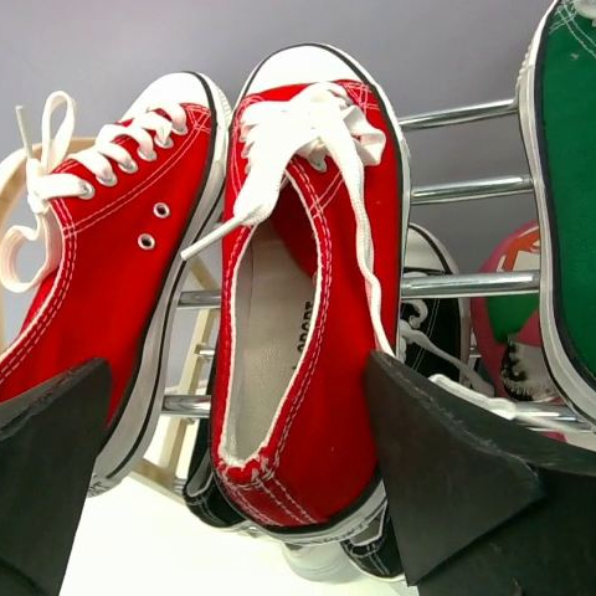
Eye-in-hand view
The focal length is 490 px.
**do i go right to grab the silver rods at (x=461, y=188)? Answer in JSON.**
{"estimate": true}

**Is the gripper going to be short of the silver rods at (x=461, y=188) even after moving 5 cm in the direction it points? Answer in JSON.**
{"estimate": true}

